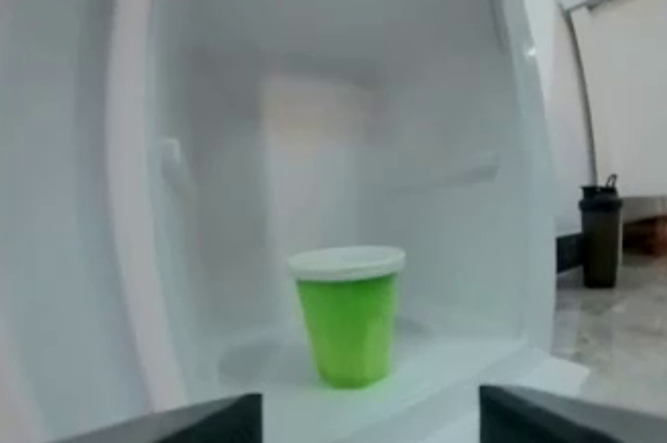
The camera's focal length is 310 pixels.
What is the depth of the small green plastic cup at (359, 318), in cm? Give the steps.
Real span ~ 5.1 cm
Edges: (304, 318), (395, 318)
Apparent span = 395 - 304 = 91 px
Depth = focal length * real span / apparent span = 310 * 5.1 / 91 = 17.4 cm
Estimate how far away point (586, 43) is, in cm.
61.8
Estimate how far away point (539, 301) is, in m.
0.207
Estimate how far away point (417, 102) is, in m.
0.265
